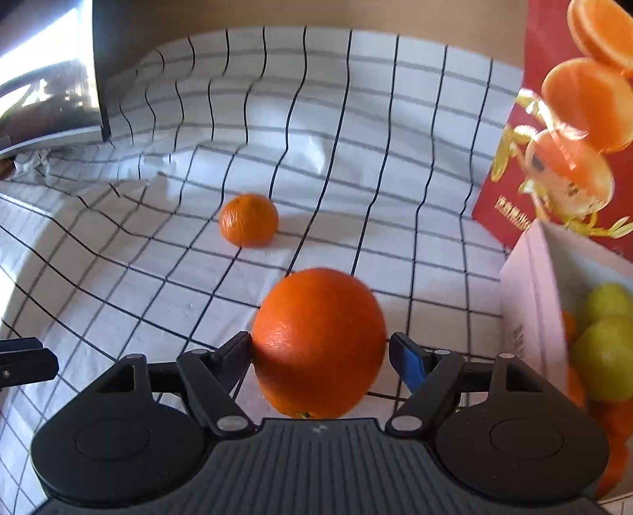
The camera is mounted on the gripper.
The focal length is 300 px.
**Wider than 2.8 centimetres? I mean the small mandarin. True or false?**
True.

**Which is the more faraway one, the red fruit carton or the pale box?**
The red fruit carton.

